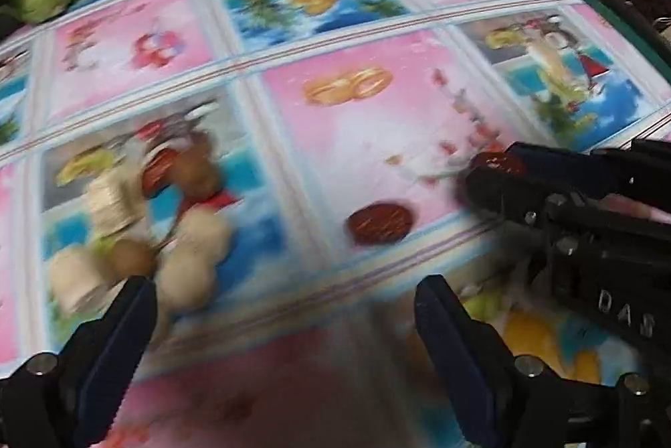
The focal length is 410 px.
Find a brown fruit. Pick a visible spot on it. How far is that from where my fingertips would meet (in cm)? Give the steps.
Where the fingertips would meet: pixel (283, 283), depth: about 13.1 cm
Brown fruit: pixel (379, 221), depth: about 18.0 cm
Ahead = object depth - fingertip depth = 18.0 - 13.1 = 4.9 cm
Right of the fingertips: about 4.3 cm
Down from the fingertips: about -1.4 cm
Total distance = sqrt(ahead^2 + right^2 + down^2) = sqrt(4.9^2 + 4.3^2 + (-1.4)^2) = 6.7 cm
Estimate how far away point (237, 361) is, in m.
0.156
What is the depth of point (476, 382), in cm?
7.0
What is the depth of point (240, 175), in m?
0.206
